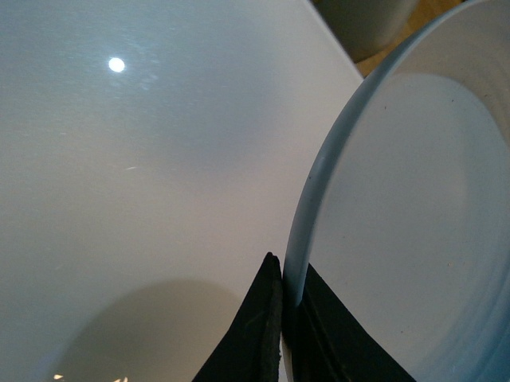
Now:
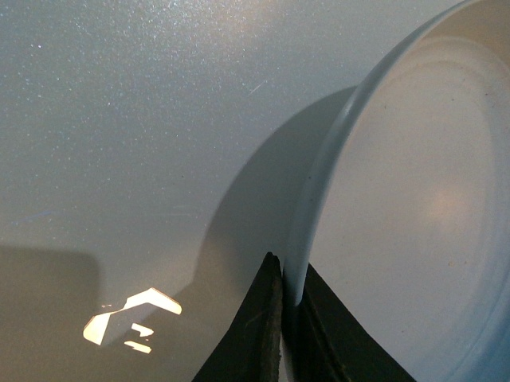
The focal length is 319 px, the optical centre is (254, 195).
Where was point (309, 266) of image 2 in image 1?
on the gripper
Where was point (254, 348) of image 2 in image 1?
on the gripper
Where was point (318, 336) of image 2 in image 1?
on the gripper
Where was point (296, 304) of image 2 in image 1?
on the gripper
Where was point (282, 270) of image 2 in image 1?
on the gripper
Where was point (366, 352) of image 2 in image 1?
on the gripper
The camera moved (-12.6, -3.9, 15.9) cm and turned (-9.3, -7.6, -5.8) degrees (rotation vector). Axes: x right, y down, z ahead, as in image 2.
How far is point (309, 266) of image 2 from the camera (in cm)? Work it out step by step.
Same point in image 1: it moves with the camera, so can't triangulate
Depth by eye: about 8.7 cm
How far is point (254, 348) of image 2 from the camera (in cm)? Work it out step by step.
Same point in image 1: it moves with the camera, so can't triangulate
Depth by eye: about 6.3 cm
